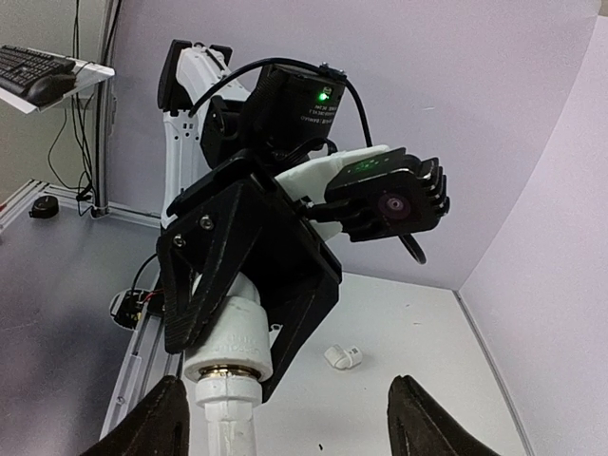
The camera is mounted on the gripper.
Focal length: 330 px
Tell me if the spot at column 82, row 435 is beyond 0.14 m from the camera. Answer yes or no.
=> Yes.
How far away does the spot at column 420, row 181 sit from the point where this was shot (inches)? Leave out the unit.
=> 5.0
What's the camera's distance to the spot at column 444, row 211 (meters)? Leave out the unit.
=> 0.133
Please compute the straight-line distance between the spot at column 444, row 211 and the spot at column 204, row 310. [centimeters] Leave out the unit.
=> 10.8
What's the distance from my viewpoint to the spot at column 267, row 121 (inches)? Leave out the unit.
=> 8.5
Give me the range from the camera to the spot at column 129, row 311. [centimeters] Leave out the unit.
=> 54.0
